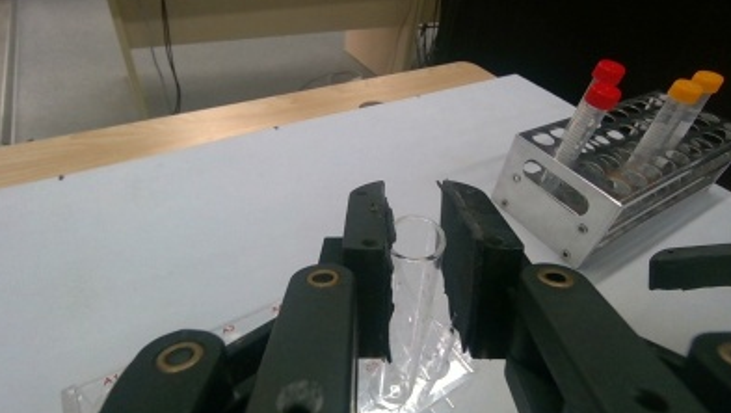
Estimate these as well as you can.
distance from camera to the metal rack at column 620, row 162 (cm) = 32.0
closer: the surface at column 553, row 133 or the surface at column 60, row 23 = surface at column 553, row 133
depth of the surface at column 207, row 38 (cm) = 140.3
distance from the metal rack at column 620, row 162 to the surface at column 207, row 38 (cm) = 143.0
